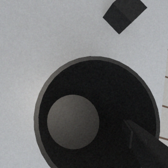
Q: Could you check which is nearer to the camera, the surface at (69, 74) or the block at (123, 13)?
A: The surface at (69, 74), I think.
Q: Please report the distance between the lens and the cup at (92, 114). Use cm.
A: 21.2 cm or so.
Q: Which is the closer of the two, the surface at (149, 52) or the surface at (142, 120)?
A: It looks like the surface at (142, 120) is nearer.
